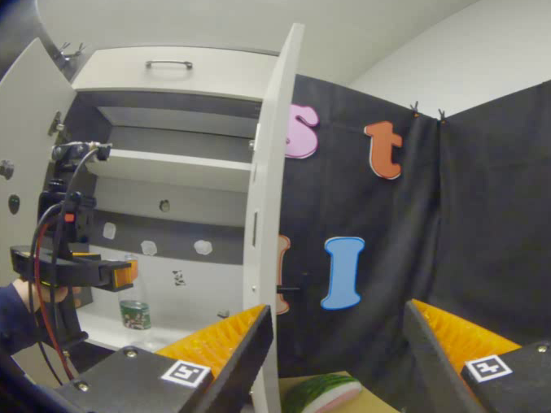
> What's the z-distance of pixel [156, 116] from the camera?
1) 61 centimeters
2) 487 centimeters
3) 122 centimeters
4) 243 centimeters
1
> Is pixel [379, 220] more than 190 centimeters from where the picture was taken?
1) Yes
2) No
2
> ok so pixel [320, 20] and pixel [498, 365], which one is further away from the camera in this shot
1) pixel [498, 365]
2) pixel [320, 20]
2
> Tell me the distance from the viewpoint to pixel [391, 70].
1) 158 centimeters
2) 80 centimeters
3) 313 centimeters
1
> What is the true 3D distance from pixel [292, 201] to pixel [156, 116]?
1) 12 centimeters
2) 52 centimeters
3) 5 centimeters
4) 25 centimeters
2
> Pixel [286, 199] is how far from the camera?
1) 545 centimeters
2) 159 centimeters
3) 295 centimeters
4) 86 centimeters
4
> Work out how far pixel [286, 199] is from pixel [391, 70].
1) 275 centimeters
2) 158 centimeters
2
